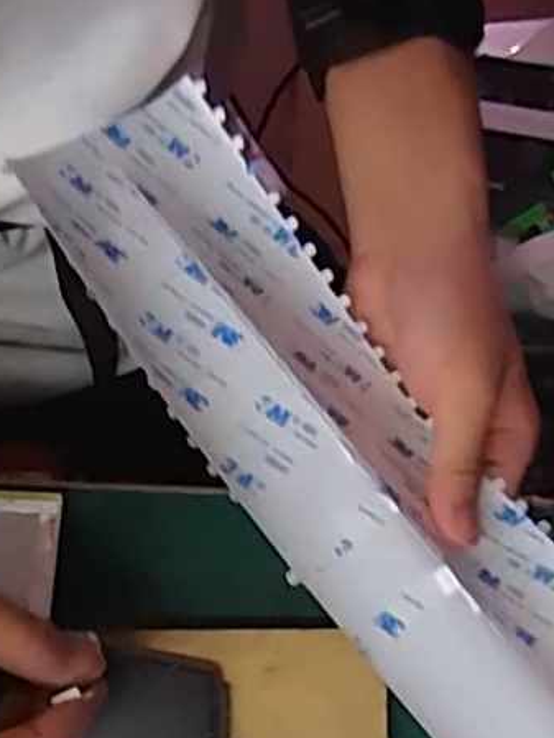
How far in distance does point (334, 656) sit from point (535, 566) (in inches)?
3.44

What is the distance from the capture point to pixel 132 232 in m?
0.360

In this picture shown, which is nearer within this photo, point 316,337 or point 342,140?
point 316,337

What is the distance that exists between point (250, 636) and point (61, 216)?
175 mm

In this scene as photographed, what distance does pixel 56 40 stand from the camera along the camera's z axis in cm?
36.4

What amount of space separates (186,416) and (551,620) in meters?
0.160

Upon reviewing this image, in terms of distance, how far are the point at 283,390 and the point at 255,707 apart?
12.9 cm

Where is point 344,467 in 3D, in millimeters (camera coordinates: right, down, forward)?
(25, 37, 346)

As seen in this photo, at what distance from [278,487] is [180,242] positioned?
0.098 m

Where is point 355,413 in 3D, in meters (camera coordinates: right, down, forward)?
(0.030, 0.018, 0.364)

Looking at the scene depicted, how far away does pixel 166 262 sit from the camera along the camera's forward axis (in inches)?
14.18

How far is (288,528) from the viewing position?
33.6cm

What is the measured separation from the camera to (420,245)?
373mm

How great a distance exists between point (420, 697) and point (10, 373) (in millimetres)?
329

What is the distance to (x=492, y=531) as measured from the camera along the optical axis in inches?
14.30

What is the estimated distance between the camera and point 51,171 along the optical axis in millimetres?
355

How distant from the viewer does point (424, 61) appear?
1.316 ft

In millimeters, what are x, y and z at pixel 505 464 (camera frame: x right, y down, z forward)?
(91, 39, 372)

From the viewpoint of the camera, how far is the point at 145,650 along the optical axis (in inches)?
14.54
